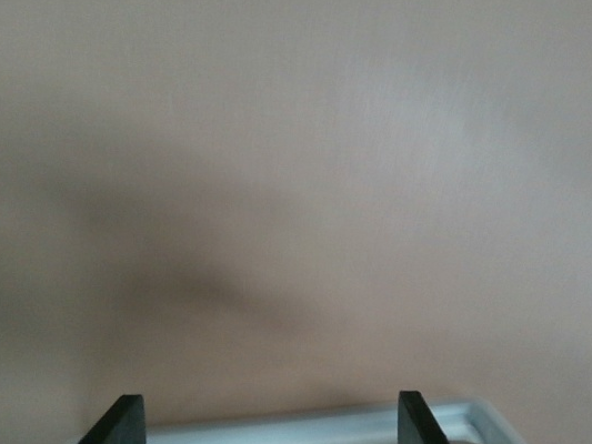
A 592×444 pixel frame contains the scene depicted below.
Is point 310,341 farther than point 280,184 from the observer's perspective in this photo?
Yes

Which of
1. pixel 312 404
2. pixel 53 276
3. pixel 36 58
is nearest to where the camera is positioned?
pixel 36 58

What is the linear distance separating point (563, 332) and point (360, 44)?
233 millimetres

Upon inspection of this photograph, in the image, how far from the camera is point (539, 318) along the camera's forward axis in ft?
0.94

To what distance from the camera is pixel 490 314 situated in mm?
283

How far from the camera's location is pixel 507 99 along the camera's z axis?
25.6 cm

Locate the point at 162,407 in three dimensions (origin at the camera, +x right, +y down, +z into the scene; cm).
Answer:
(-9.0, 12.6, 28.5)

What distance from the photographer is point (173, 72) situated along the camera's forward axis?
24.3 centimetres

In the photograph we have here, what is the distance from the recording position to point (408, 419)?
0.13 meters

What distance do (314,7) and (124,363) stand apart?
247 mm

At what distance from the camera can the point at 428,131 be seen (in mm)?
257

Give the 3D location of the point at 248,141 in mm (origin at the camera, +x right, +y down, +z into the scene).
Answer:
(-28, -47, 253)

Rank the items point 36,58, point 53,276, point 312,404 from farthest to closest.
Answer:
1. point 312,404
2. point 53,276
3. point 36,58

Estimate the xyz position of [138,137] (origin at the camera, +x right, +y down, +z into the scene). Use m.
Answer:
(-0.091, -0.049, 0.249)

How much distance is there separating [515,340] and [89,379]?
0.943 feet

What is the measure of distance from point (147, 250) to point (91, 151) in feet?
0.21

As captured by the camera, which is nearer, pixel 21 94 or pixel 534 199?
pixel 21 94

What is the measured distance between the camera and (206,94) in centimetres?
24.7

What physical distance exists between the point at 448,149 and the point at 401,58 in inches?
2.36

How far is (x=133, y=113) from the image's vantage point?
24.7 centimetres

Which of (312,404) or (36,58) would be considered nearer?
(36,58)

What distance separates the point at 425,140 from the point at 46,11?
22.2cm

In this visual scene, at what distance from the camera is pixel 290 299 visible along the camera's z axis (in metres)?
0.27
